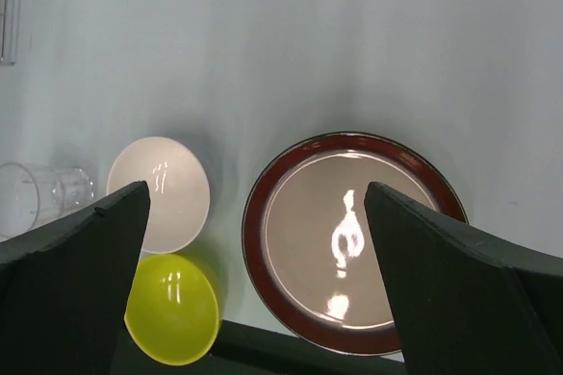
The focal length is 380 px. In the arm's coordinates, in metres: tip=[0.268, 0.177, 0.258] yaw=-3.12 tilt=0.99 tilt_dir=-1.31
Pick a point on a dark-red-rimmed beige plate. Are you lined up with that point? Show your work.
Dark-red-rimmed beige plate: pixel (307, 245)
Where the gripper would land if lowered straight down: (335, 172)
Gap right in the image ≈ -0.031 m
Gap up in the image ≈ -0.074 m
Image right, in the arm's axes = (cos(yaw), sin(yaw)) = (cos(-3.12), sin(-3.12)) = (-1.000, -0.022)
Image up, in the arm's axes = (-sin(yaw), cos(yaw)) = (0.022, -1.000)
Move = gap right * image right + gap up * image up = -0.031 * (-1.000, -0.022) + (-0.074) * (0.022, -1.000) = (0.029, 0.075) m
Goal = tip + move = (0.268, 0.177) + (0.029, 0.075) = (0.297, 0.252) m
Distance to move = sqrt(0.029^2 + 0.075^2) = 0.080 m
Lined up (within 0.02 m)? 0.080 >= 0.02, so no
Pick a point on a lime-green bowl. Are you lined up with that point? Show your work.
Lime-green bowl: pixel (172, 315)
Where the gripper would land if lowered straight down: (335, 172)
Gap right in the image ≈ -0.176 m
Gap up in the image ≈ -0.157 m
Image right, in the arm's axes = (cos(yaw), sin(yaw)) = (cos(-3.12), sin(-3.12)) = (-1.000, -0.022)
Image up, in the arm's axes = (-sin(yaw), cos(yaw)) = (0.022, -1.000)
Move = gap right * image right + gap up * image up = -0.176 * (-1.000, -0.022) + (-0.157) * (0.022, -1.000) = (0.173, 0.161) m
Goal = tip + move = (0.268, 0.177) + (0.173, 0.161) = (0.441, 0.338) m
Distance to move = sqrt(0.173^2 + 0.161^2) = 0.236 m
Lined up (within 0.02 m)? 0.236 >= 0.02, so no
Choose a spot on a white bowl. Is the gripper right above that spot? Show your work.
White bowl: pixel (162, 162)
Where the gripper would land if lowered straight down: (335, 172)
Gap right in the image ≈ -0.192 m
Gap up in the image ≈ 0.011 m
Image right, in the arm's axes = (cos(yaw), sin(yaw)) = (cos(-3.12), sin(-3.12)) = (-1.000, -0.022)
Image up, in the arm's axes = (-sin(yaw), cos(yaw)) = (0.022, -1.000)
Move = gap right * image right + gap up * image up = -0.192 * (-1.000, -0.022) + 0.011 * (0.022, -1.000) = (0.192, -0.007) m
Goal = tip + move = (0.268, 0.177) + (0.192, -0.007) = (0.460, 0.170) m
Distance to move = sqrt(0.192^2 + (-0.007)^2) = 0.192 m
Lined up (within 0.02 m)? 0.192 >= 0.02, so no
